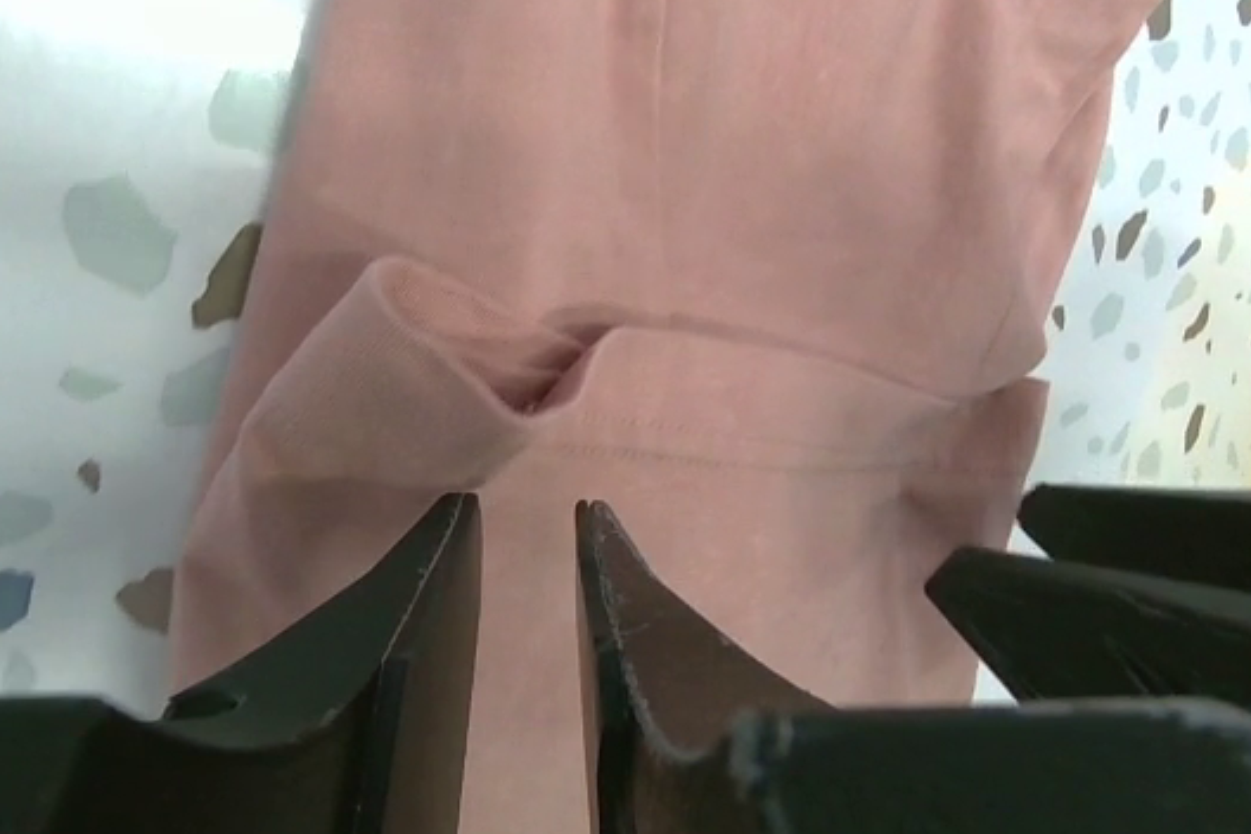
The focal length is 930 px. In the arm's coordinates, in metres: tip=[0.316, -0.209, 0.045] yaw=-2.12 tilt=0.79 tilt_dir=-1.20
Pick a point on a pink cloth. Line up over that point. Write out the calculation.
Pink cloth: at (681, 202)
Going straight down, the gripper lands at: (490, 493)
Offset right in the image ≈ 0.042 m
Offset up in the image ≈ 0.047 m
Image right, in the arm's axes = (cos(yaw), sin(yaw)) = (cos(-2.12), sin(-2.12)) = (-0.522, -0.853)
Image up, in the arm's axes = (-sin(yaw), cos(yaw)) = (0.853, -0.522)
Move = offset right * image right + offset up * image up = 0.042 * (-0.522, -0.853) + 0.047 * (0.853, -0.522) = (0.018, -0.060) m
New position = tip + move = (0.316, -0.209) + (0.018, -0.060) = (0.334, -0.269) m
Distance to move = sqrt(0.018^2 + (-0.060)^2) = 0.063 m
Lined up before the move (within 0.02 m)? 0.063 >= 0.02, so no
